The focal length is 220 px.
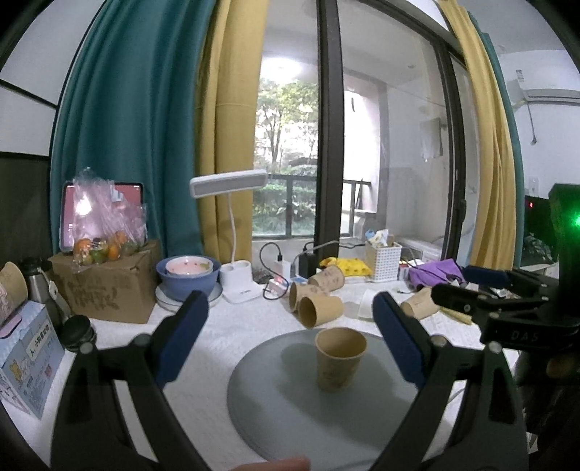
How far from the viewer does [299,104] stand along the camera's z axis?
0.678 metres

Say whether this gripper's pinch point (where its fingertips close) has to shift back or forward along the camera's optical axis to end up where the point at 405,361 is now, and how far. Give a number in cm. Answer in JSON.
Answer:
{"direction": "back", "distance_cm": 5.7}

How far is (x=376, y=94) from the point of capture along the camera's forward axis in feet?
2.359

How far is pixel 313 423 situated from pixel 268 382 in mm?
99

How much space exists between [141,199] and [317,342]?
1.792 feet

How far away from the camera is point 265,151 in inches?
27.09

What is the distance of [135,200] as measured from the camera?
0.481 meters

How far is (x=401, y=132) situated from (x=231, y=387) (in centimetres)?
103.5

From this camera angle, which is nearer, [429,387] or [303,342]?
[429,387]

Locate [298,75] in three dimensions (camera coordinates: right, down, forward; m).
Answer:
(0.036, -0.570, 0.645)

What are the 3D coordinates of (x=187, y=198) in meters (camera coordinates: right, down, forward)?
(-0.251, -0.092, 0.508)

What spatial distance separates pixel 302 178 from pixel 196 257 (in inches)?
17.28

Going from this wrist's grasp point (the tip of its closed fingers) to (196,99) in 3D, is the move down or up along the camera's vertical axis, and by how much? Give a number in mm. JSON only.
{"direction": "up", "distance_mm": 357}

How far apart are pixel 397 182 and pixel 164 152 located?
870mm

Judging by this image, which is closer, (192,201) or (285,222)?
(192,201)

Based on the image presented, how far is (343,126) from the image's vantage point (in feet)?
2.217

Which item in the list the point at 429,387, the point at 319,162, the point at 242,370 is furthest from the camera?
the point at 319,162

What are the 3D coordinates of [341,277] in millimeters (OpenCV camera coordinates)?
(147, 117, 598)

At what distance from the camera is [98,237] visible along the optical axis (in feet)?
1.123

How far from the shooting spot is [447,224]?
1038 millimetres

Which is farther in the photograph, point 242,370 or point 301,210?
point 301,210

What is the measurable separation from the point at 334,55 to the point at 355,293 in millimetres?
827

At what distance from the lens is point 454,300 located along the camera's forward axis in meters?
0.126

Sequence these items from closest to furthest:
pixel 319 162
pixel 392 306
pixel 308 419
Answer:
1. pixel 392 306
2. pixel 308 419
3. pixel 319 162

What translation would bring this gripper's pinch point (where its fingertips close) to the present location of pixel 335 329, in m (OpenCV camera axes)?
(0.069, 0.102, 0.167)

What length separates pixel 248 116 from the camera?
489mm

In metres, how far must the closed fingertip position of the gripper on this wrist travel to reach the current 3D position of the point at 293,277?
0.516
